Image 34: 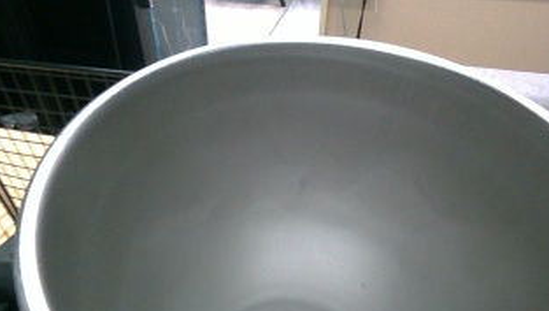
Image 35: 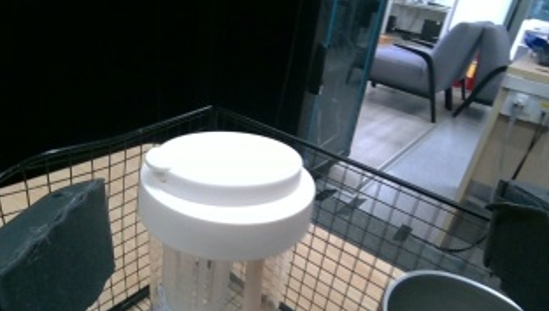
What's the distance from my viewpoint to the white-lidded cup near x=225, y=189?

0.15 m.

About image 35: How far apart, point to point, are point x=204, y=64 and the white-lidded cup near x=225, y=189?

1.36 m.

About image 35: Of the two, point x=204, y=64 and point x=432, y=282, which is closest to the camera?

Point x=432, y=282.

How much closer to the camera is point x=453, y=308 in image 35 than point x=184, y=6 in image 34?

1.52 m.

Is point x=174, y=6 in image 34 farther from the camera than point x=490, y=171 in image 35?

Yes.

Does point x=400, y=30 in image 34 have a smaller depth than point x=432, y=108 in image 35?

Yes.

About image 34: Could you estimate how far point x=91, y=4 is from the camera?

1.20 m.

